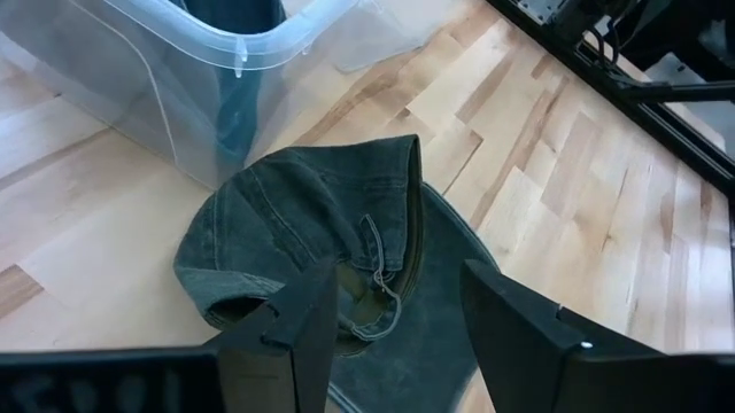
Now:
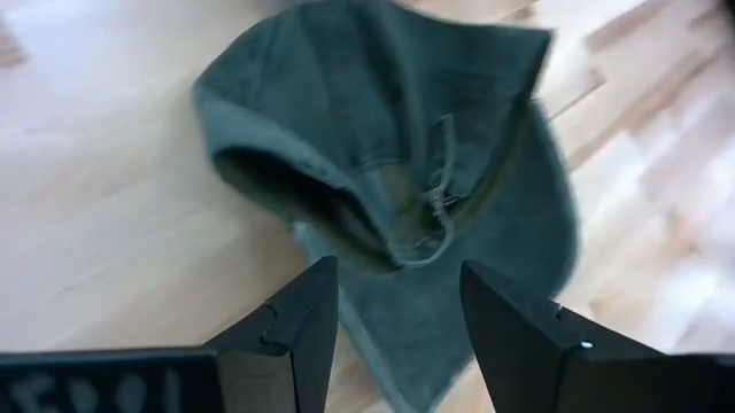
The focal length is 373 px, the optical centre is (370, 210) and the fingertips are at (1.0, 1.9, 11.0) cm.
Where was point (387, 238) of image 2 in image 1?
[351, 323]
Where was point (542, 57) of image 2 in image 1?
[418, 151]
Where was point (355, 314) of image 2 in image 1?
[340, 392]
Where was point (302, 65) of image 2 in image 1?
[246, 218]
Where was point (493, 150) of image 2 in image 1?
[407, 228]
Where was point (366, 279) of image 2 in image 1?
[344, 361]
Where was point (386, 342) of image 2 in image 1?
[375, 406]
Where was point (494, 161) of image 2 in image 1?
[411, 235]
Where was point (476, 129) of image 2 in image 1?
[389, 217]
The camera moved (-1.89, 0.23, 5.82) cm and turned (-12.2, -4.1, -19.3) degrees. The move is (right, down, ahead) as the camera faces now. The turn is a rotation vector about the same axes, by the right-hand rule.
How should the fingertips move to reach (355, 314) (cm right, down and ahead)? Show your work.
In image 1: (340, 392)
Lens distortion: small
Corrected for the turn = (340, 392) rotated by (12.2, 4.1, 19.3) degrees = (326, 288)
Disparity in x = 326 - 355 = -29 px
Pixels from centre = 326 - 370 = -44 px
Depth = (focal length × move right - pixels from centre × move ahead) / disparity = (373 × (-1.89) - (-44) × 5.82) / (-29) = (-704.97 - (-256.08)) / (-29) = -448.89 / (-29) = 15.5 cm
Right of the camera = (x - centre x) × depth / focal length = (355 - 370) × 15.5 / 373 = -0.6 cm
Down from the camera = (y - centre y) × depth / focal length = (314 - 210) × 15.5 / 373 = 4.3 cm
From the fingertips = (right, down, depth) - fingertips = (-0.6, 4.3, 15.5) - (1.0, 1.9, 11.0) = (-1.6, 2.4, 4.5) cm
Between the fingers? no
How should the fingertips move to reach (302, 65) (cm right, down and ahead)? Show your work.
In image 1: (246, 218)
Lens distortion: small
Corrected for the turn = (246, 218) rotated by (12.2, 4.1, 19.3) degrees = (289, 102)
Disparity in y = 102 - 65 = 37 px
Pixels from centre = 102 - 210 = -108 px
Depth = (focal length × move down - pixels from centre × move ahead) / disparity = (373 × 0.23 - (-108) × 5.82) / 37 = (85.79 - (-628.56)) / 37 = 714.35 / 37 = 19.3 cm
Right of the camera = (x - centre x) × depth / focal length = (302 - 370) × 19.3 / 373 = -3.5 cm
Down from the camera = (y - centre y) × depth / focal length = (65 - 210) × 19.3 / 373 = -7.5 cm
From the fingertips = (right, down, depth) - fingertips = (-3.5, -7.5, 19.3) - (1.0, 1.9, 11.0) = (-4.5, -9.4, 8.3) cm
Between the fingers? no
